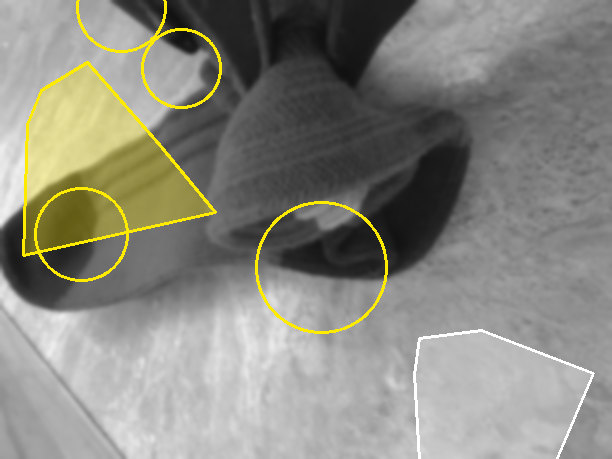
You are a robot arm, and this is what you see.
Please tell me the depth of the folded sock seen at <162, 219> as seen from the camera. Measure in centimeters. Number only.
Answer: 14.2
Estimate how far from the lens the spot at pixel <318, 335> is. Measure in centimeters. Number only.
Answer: 11.2
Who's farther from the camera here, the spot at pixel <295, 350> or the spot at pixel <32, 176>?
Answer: spot at pixel <32, 176>
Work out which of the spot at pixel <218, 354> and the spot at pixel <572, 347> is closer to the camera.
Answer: spot at pixel <572, 347>
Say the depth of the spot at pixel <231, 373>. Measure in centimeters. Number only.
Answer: 12.9
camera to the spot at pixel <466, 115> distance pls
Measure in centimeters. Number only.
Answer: 9.8
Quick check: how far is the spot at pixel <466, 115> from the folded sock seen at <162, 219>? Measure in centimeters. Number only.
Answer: 11.0
